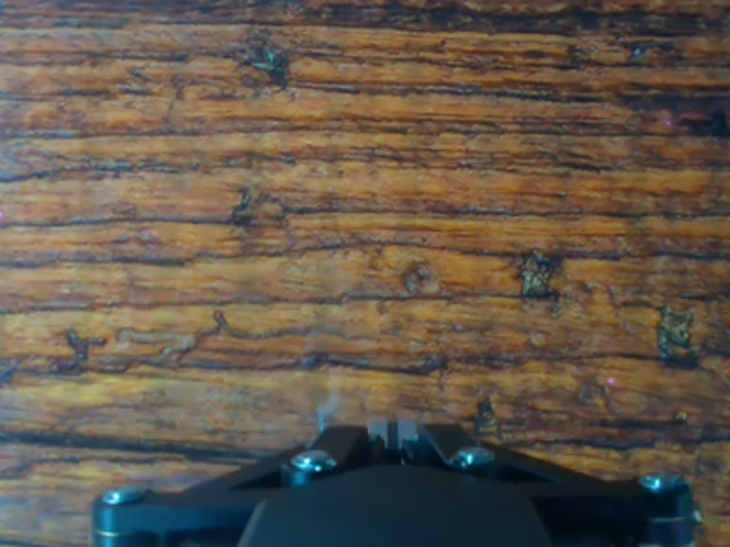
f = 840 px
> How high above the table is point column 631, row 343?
around 0 mm
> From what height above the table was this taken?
around 433 mm
